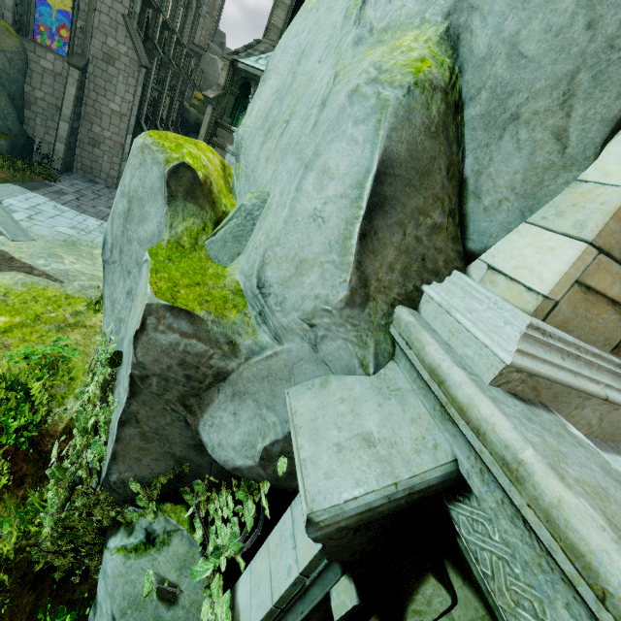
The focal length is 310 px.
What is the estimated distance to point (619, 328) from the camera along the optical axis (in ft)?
6.78

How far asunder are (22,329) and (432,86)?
8968mm

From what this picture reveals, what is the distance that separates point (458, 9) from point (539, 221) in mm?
1541

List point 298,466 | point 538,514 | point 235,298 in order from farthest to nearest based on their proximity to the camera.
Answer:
point 235,298 > point 298,466 > point 538,514

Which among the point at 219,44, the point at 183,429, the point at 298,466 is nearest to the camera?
the point at 298,466

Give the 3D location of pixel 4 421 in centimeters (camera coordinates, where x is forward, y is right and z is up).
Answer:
(468, -462, -168)

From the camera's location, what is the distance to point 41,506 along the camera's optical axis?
15.0 feet

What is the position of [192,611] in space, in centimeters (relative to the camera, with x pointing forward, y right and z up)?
(335, -127, -325)

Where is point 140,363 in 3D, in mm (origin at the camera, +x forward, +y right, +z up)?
(2582, -1416, -440)

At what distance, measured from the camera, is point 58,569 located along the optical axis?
4117 millimetres

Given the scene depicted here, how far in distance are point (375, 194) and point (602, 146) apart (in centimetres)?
131

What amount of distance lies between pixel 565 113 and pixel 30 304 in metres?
10.5

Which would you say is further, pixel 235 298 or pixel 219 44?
pixel 219 44

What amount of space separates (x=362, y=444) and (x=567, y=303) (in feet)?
4.89

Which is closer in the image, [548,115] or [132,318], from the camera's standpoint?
[548,115]

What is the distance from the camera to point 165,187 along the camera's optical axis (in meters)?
3.07

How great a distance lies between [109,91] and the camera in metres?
18.3

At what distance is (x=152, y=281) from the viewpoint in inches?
99.3

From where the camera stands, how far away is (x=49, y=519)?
11.7 ft

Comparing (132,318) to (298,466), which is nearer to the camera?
(298,466)

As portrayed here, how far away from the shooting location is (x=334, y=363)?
217cm

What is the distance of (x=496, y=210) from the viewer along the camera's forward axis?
2.18 meters

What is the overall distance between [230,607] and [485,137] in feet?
14.9
